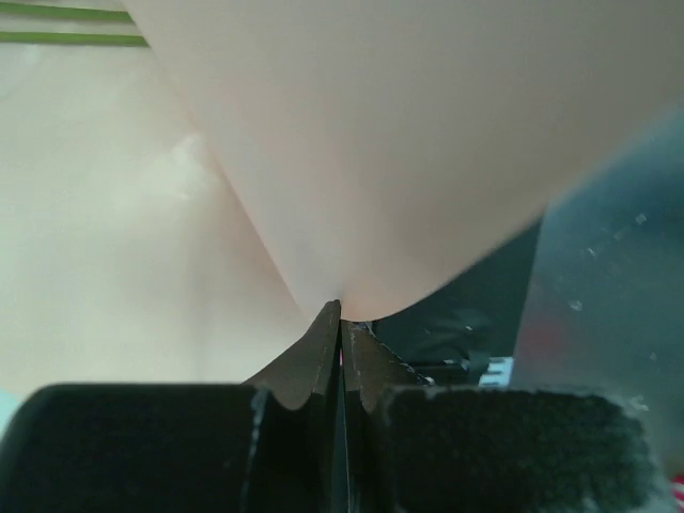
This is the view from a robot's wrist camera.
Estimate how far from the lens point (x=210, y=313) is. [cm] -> 29 cm
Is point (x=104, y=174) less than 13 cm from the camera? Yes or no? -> no
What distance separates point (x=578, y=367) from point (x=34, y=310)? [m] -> 0.44 m
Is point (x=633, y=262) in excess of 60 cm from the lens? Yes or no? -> no
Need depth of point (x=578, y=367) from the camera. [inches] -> 15 in
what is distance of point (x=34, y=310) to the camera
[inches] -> 10 in
